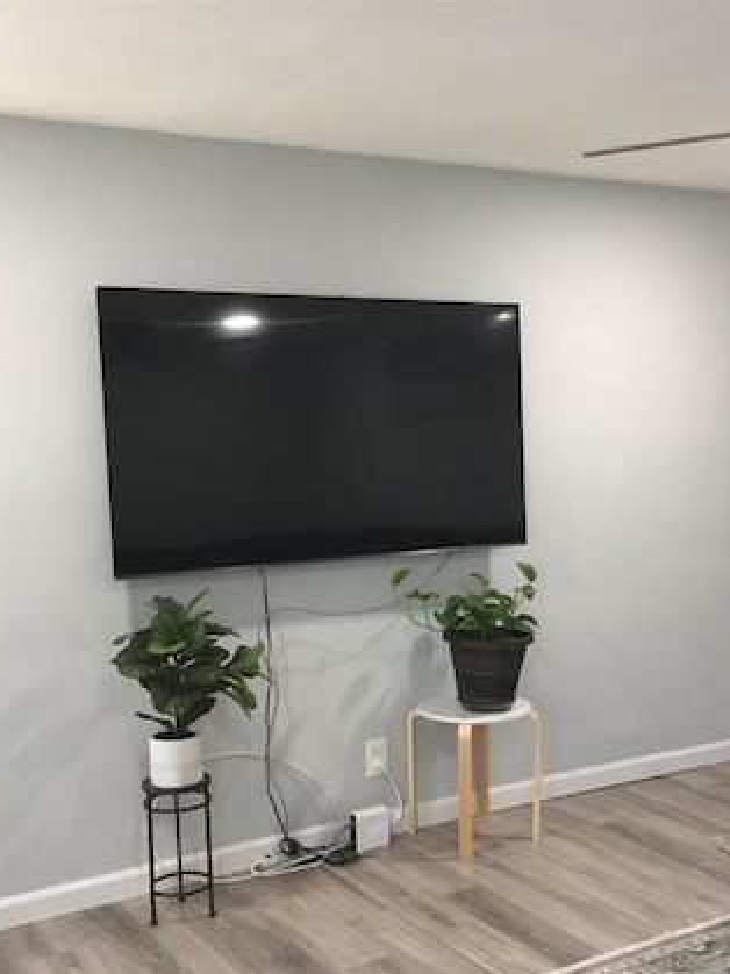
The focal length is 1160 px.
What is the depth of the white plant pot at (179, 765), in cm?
337.5
